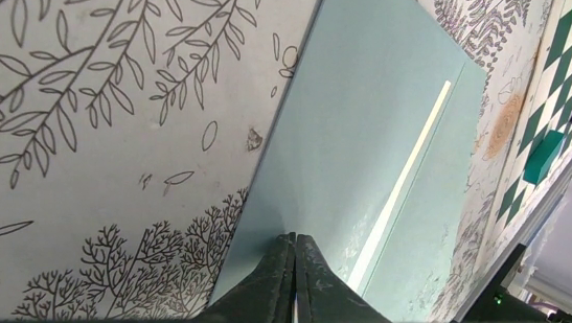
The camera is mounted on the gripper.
Query: Give me the range from the camera to the spot at (191, 152).
Result: 10.7 centimetres
Query: depth check: the spot at (97, 268) vs the spot at (328, 153), which is farther
Result: The spot at (328, 153)
Query: Check whether the spot at (235, 90) lies at a greater depth than the spot at (420, 53). Answer yes or no.
Result: No
Query: How much distance separates the camera from the spot at (213, 151)?
Result: 11.2 centimetres
Query: Give me the depth of the spot at (181, 232).
Result: 11.4 centimetres
